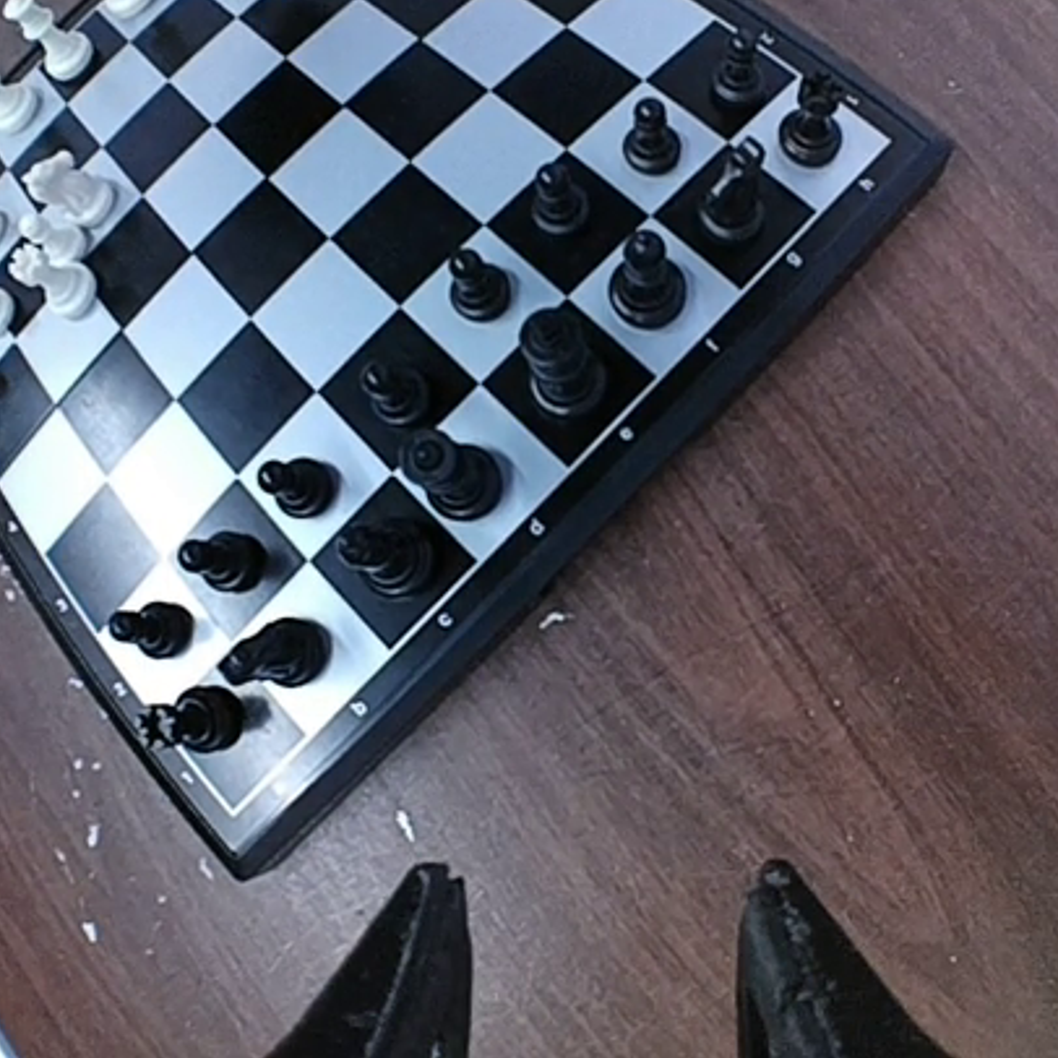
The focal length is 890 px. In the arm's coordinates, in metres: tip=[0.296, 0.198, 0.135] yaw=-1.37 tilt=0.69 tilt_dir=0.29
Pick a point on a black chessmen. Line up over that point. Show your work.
Black chessmen: at (644, 290)
Spot straight below the gripper: (638, 778)
Gap right in the picture ≈ 0.006 m
Gap up in the picture ≈ 0.118 m
Picture right, in the arm's axes = (cos(yaw), sin(yaw)) = (cos(-1.37), sin(-1.37)) = (0.199, -0.980)
Picture up, in the arm's axes = (-sin(yaw), cos(yaw)) = (0.980, 0.199)
Move = gap right · picture right + gap up · picture up = 0.006 · (0.199, -0.980) + 0.118 · (0.980, 0.199) = (0.117, 0.018) m
New position = tip + move = (0.296, 0.198) + (0.117, 0.018) = (0.413, 0.216) m
Distance to move = √(0.117² + 0.018²) = 0.118 m
Lined up before the move (within 0.02 m)? 0.118 ≥ 0.02, so no
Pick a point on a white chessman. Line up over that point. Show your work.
White chessman: at (14, 102)
Spot straight below the gripper: (638, 778)
Gap right in the picture ≈ -0.214 m
Gap up in the picture ≈ 0.213 m
Picture right, in the arm's axes = (cos(yaw), sin(yaw)) = (cos(-1.37), sin(-1.37)) = (0.199, -0.980)
Picture up, in the arm's axes = (-sin(yaw), cos(yaw)) = (0.980, 0.199)
Move = gap right · picture right + gap up · picture up = -0.214 · (0.199, -0.980) + 0.213 · (0.980, 0.199) = (0.166, 0.252) m
New position = tip + move = (0.296, 0.198) + (0.166, 0.252) = (0.462, 0.450) m
Distance to move = √(0.166² + 0.252²) = 0.302 m
Lined up before the move (within 0.02 m)? 0.302 ≥ 0.02, so no
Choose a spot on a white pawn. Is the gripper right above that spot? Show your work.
White pawn: at (66, 45)
Spot straight below the gripper: (638, 778)
Gap right in the picture ≈ -0.196 m
Gap up in the picture ≈ 0.235 m
Picture right, in the arm's axes = (cos(yaw), sin(yaw)) = (cos(-1.37), sin(-1.37)) = (0.199, -0.980)
Picture up, in the arm's axes = (-sin(yaw), cos(yaw)) = (0.980, 0.199)
Move = gap right · picture right + gap up · picture up = -0.196 · (0.199, -0.980) + 0.235 · (0.980, 0.199) = (0.191, 0.239) m
New position = tip + move = (0.296, 0.198) + (0.191, 0.239) = (0.487, 0.437) m
Distance to move = √(0.191² + 0.239²) = 0.306 m
Lined up (within 0.02 m)? 0.306 ≥ 0.02, so no
